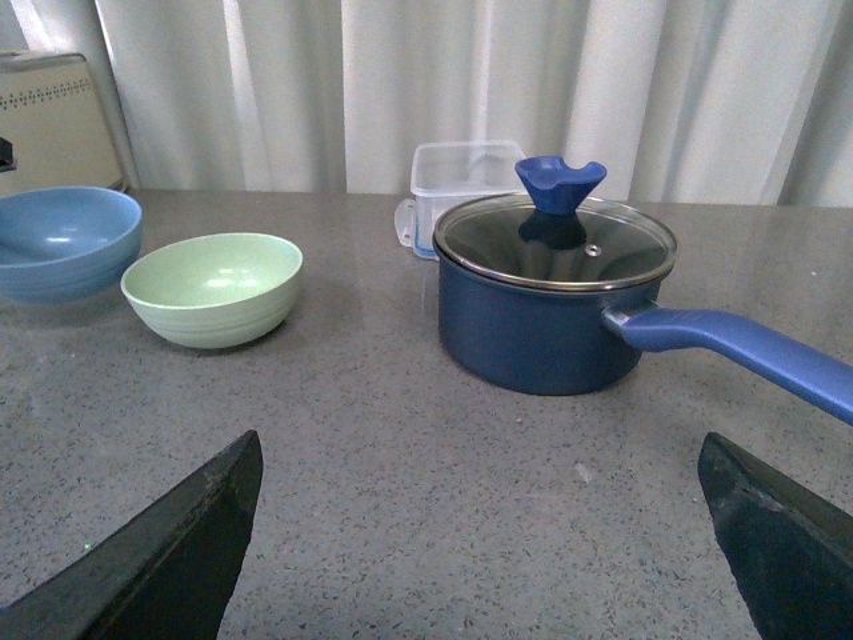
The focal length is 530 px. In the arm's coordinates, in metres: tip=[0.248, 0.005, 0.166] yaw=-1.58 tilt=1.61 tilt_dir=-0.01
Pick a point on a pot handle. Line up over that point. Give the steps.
Pot handle: pixel (797, 367)
Going straight down, the gripper lands: below the image
Offset right in the image ≈ 0.157 m
Offset up in the image ≈ 0.124 m
Image right, in the arm's axes = (cos(yaw), sin(yaw)) = (cos(-1.58), sin(-1.58)) = (-0.009, -1.000)
Image up, in the arm's axes = (-sin(yaw), cos(yaw)) = (1.000, -0.009)
Move = offset right · image right + offset up · image up = 0.157 · (-0.009, -1.000) + 0.124 · (1.000, -0.009) = (0.123, -0.158) m
Target = tip + move = (0.248, 0.005) + (0.123, -0.158) = (0.371, -0.153) m
Distance to move = √(0.123² + (-0.158)²) = 0.200 m
Lined up already (within 0.02 m)? 0.200 ≥ 0.02, so no
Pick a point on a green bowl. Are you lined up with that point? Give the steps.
Green bowl: pixel (208, 292)
Going straight down, the gripper lands: below the image
Offset right in the image ≈ -0.208 m
Offset up in the image ≈ 0.350 m
Image right, in the arm's axes = (cos(yaw), sin(yaw)) = (cos(-1.58), sin(-1.58)) = (-0.009, -1.000)
Image up, in the arm's axes = (-sin(yaw), cos(yaw)) = (1.000, -0.009)
Move = offset right · image right + offset up · image up = -0.208 · (-0.009, -1.000) + 0.350 · (1.000, -0.009) = (0.352, 0.205) m
Target = tip + move = (0.248, 0.005) + (0.352, 0.205) = (0.600, 0.210) m
Distance to move = √(0.352² + 0.205²) = 0.407 m
Lined up (within 0.02 m)? 0.407 ≥ 0.02, so no
